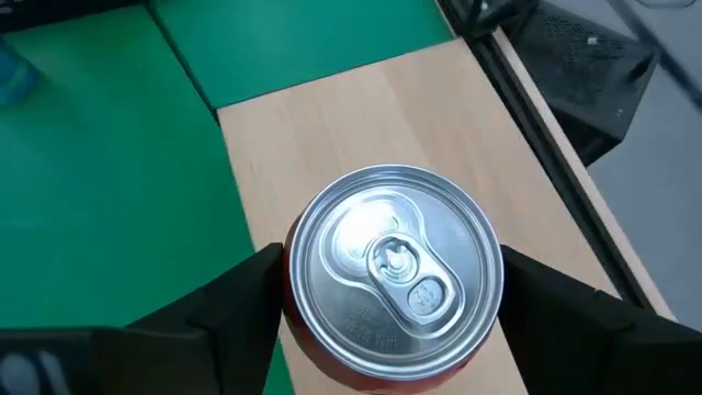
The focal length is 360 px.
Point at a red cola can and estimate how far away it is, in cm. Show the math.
Position in the image: (396, 270)
Edges: (287, 277), (503, 281)
Apparent span = √((503 - 287)² + (281 - 277)²) = 216 px
Physical span ≈ 5.5 cm
Depth = focal length × physical span / apparent span = 360 × 5.5 / 216 = 9.2 cm
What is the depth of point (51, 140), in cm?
29.4
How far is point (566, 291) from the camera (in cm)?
7.4
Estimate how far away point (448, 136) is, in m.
0.25
